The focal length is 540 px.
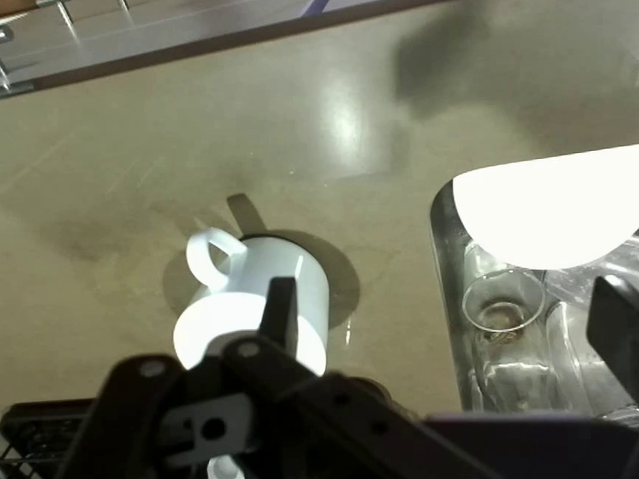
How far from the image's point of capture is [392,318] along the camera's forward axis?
0.38 m

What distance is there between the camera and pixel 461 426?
0.305ft

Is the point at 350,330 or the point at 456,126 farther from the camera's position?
the point at 350,330

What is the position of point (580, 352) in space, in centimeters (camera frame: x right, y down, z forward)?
(25.4, 11.0, 51.5)

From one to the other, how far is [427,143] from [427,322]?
5.42 inches

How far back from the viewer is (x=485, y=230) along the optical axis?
45.1 cm

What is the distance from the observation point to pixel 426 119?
297mm

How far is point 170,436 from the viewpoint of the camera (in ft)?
0.33

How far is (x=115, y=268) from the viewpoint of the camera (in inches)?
15.45

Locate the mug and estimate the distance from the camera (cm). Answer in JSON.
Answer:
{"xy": [254, 281], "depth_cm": 30.7}

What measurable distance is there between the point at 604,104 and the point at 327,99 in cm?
14.6

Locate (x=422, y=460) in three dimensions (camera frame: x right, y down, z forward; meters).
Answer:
(0.014, 0.031, 0.075)

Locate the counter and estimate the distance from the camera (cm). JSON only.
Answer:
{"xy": [90, 221], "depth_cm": 37.1}

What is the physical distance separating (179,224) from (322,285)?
0.10 metres

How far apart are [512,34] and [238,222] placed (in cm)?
19.5

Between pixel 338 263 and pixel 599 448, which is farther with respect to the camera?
pixel 338 263

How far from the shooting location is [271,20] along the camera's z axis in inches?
11.95

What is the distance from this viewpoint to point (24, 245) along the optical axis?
0.39m

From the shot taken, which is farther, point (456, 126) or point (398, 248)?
point (398, 248)
